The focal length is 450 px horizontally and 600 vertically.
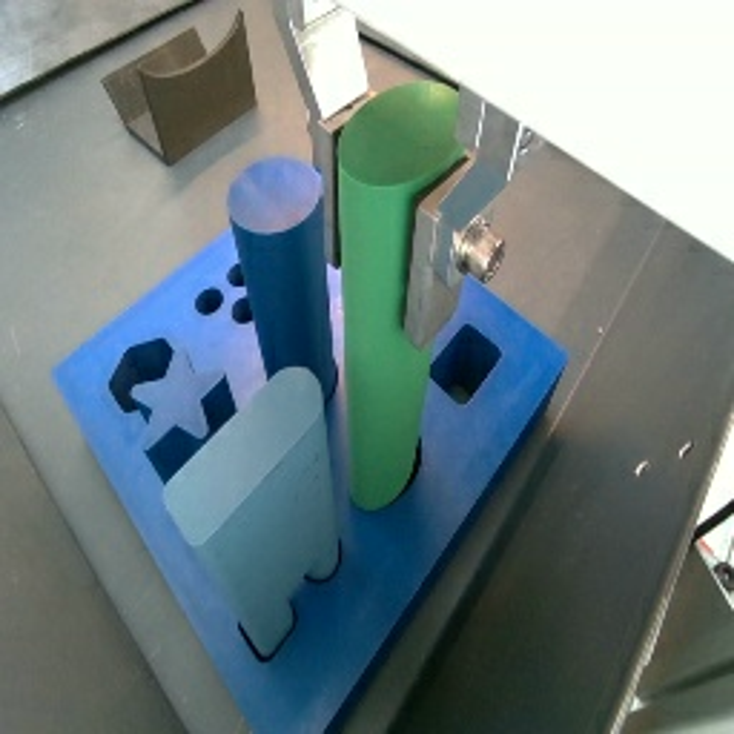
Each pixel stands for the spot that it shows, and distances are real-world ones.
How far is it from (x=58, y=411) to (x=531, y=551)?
1.062 ft

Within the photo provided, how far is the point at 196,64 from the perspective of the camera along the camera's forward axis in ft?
1.439

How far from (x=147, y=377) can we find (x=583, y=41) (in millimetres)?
299

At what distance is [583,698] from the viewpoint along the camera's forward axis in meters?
0.120

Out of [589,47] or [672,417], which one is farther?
[672,417]

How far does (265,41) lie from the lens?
584mm

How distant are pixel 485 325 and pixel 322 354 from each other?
0.113 m

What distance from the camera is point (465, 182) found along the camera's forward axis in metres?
0.104

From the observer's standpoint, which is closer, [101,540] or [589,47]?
[589,47]

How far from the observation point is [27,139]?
1.601 feet

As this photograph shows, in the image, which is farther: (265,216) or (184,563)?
(184,563)

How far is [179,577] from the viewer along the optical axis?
218mm

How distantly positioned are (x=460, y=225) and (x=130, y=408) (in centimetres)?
26.0

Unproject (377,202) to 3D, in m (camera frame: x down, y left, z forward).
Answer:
(-0.031, -0.005, 0.111)

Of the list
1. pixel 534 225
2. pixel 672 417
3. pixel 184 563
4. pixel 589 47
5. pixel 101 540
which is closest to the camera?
pixel 589 47

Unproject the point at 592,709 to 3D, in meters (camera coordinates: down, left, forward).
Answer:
(0.066, -0.060, 0.114)

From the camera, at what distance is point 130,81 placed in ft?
1.596

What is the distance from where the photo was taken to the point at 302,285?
0.658 feet

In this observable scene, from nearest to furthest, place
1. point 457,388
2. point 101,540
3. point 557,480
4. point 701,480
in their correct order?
1. point 701,480
2. point 557,480
3. point 101,540
4. point 457,388

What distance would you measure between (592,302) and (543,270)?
0.043 meters

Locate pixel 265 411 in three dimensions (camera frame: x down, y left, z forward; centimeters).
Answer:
(1.0, 2.9, 14.1)

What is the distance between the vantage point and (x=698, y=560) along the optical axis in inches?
10.28

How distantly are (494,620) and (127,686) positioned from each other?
0.185 metres
